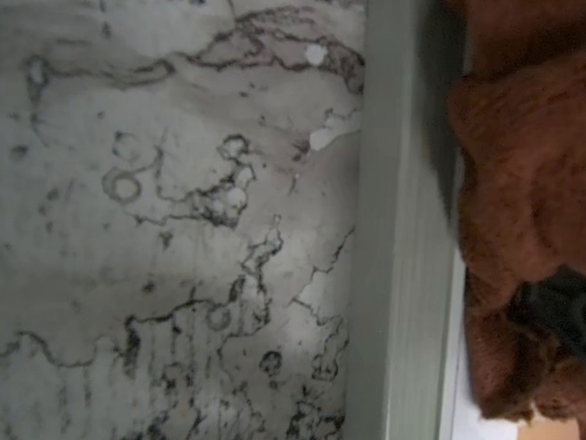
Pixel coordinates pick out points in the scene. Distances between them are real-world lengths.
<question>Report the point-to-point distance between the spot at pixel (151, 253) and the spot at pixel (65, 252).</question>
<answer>0.5 in</answer>
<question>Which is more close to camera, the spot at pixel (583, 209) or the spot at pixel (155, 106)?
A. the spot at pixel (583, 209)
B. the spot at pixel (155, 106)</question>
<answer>A</answer>
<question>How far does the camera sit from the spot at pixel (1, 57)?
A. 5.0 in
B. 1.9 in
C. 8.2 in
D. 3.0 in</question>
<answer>D</answer>
